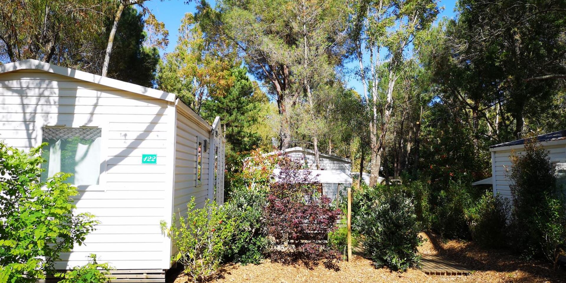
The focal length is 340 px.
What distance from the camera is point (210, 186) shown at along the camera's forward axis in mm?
9219

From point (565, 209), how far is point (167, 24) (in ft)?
82.1

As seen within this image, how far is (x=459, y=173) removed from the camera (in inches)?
507

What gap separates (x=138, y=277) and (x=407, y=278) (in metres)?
4.62

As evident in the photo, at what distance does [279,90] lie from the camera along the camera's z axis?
23.3 m

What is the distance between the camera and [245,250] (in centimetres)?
661

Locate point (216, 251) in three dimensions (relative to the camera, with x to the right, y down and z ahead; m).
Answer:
(-1.10, 1.82, 5.70)

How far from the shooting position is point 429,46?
1603 cm

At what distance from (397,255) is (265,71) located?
61.8 ft

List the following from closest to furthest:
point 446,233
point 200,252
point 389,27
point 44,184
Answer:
point 44,184 < point 200,252 < point 446,233 < point 389,27

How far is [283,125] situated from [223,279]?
46.7ft

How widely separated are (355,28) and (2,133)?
15386 mm

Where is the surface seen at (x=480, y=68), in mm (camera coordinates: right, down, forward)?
(8130, -2993, 14133)

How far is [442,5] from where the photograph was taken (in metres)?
16.2

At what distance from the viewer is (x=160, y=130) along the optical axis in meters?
5.58

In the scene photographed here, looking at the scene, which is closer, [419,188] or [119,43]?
[419,188]

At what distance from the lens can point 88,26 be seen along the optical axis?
10.2 meters

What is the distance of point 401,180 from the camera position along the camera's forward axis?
1812 cm

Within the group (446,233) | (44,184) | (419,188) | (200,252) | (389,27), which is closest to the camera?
(44,184)

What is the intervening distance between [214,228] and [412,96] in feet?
57.1

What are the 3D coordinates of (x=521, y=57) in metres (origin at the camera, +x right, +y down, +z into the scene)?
(8.83, -3.09, 12.67)

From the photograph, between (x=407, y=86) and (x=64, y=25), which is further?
(x=407, y=86)

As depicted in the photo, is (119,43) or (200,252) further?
(119,43)
